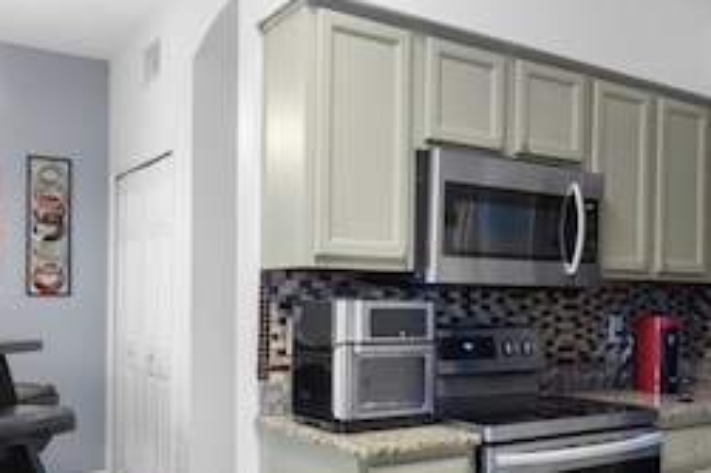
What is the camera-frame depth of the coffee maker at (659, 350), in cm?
315.0
